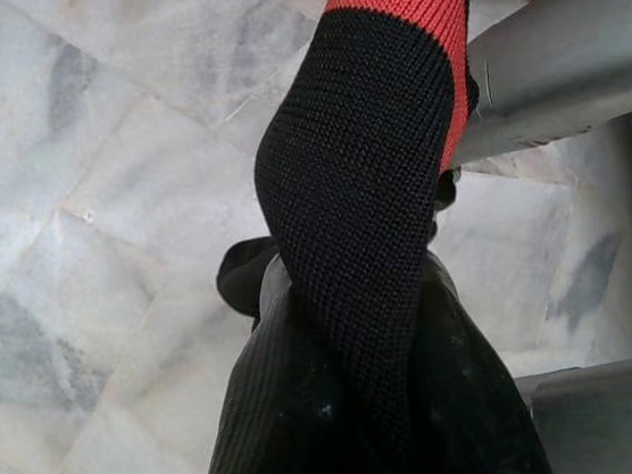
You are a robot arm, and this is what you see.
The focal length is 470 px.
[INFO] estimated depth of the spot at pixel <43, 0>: 874mm
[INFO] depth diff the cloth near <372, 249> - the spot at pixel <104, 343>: -719mm
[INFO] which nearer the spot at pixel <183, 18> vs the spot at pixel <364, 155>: the spot at pixel <364, 155>
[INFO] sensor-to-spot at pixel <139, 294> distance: 793mm
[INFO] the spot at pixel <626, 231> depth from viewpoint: 913mm
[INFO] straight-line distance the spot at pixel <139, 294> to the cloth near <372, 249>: 802mm
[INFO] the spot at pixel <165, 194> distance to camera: 823mm
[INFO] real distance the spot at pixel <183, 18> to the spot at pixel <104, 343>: 620mm
